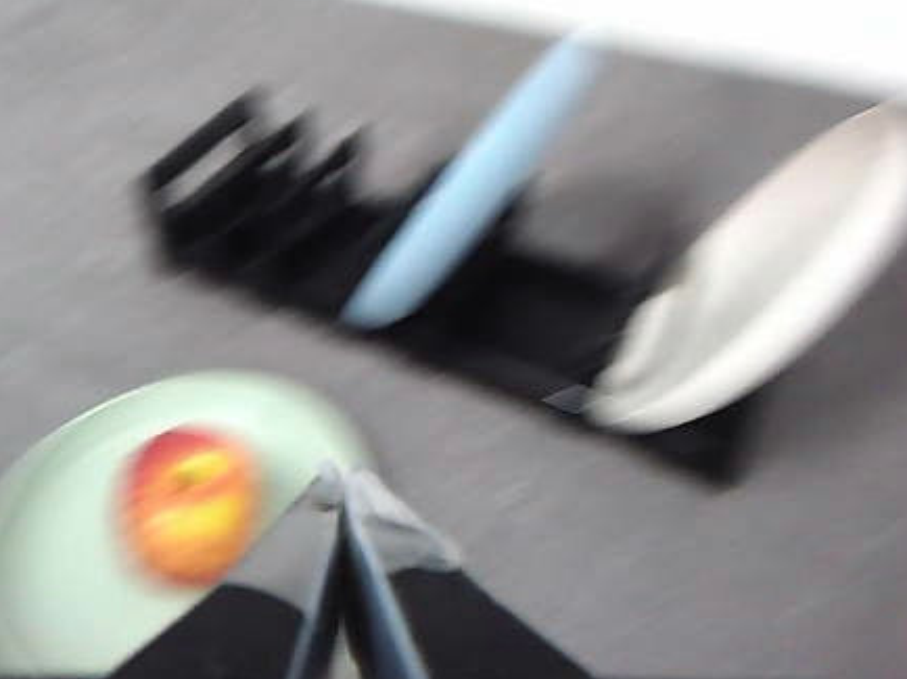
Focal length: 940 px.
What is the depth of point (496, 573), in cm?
47.2
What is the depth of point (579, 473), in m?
0.512
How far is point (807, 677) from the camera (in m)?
0.421
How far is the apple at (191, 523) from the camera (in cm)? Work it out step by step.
Physical size: about 7.5 cm
Edges: (191, 427), (191, 583)
Apparent size = 583 - 427 = 156 px
Depth = focal length * physical size / apparent size = 940 * 7.5 / 156 = 45.2 cm
